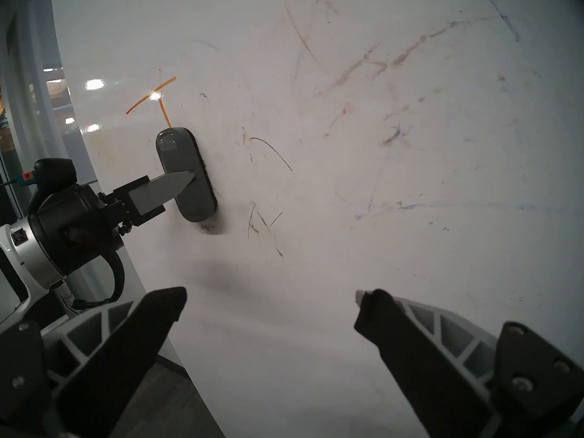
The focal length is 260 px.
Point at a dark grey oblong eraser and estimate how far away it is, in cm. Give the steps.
Pixel: (176, 145)
Opposite edges: (170, 127), (202, 220)
Size in the image = √((202 − 170)² + (220 − 127)²) = 98 px
Actual size ≈ 12.3 cm
Distance from the camera = focal length × actual size ÷ size in the image = 260 × 12.3 ÷ 98 = 32.6 cm
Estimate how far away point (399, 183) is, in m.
0.226
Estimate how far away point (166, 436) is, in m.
1.155
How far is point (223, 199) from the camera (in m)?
0.342
